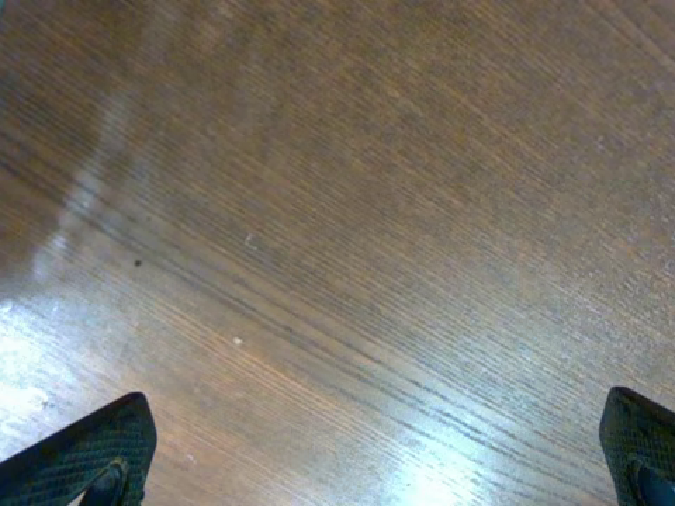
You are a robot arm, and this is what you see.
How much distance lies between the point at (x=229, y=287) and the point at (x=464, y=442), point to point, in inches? Somewhere around 4.8 inches.
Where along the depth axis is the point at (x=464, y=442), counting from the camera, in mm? It's about 196 millimetres away.
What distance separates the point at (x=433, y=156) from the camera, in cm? Somewhere near 16.2 centimetres.
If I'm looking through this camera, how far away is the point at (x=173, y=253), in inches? I'd say 7.6 inches.
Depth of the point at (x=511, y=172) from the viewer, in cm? I'd say 15.8 centimetres.
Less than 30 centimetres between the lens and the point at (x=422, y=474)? Yep.
